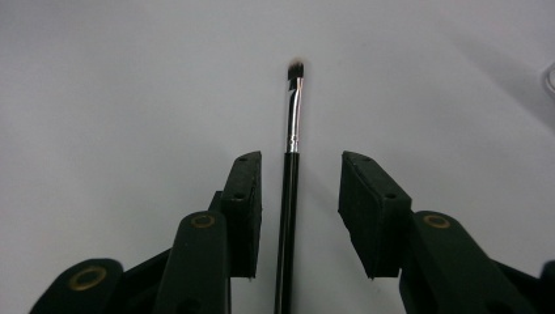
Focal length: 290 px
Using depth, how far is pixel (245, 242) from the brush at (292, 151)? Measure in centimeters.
Around 7.9 cm.

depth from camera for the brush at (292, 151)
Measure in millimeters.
Around 148 mm.

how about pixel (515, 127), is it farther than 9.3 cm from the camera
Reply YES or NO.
YES.

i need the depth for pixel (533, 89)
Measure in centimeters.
Around 15.1 cm.

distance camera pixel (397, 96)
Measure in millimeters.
Around 153 mm.

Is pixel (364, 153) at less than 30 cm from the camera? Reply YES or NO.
YES.

